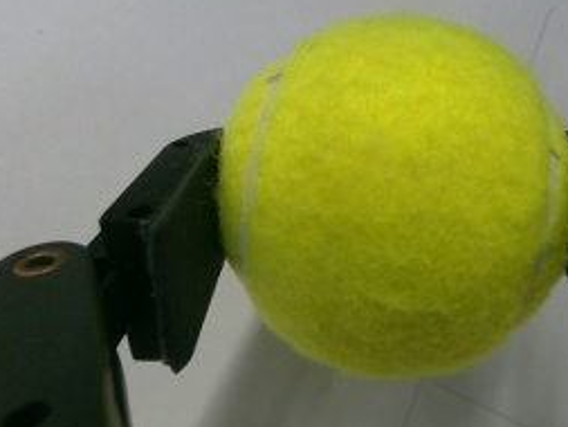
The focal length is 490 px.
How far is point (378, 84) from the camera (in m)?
0.061
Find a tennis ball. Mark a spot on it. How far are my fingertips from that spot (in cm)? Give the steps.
Where the fingertips would meet: at (378, 185), depth ≈ 10.8 cm
Tennis ball: at (398, 201), depth ≈ 5.8 cm
Ahead = object depth − fingertip depth = 5.8 − 10.8 = -5.0 cm
Right of the fingertips ≈ 0.0 cm
Down from the fingertips ≈ 0.4 cm
Distance = √(ahead² + right² + down²) = √((-5.0)² + 0.0² + 0.4²) = 5.0 cm
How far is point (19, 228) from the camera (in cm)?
14.1
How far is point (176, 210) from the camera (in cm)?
7.6
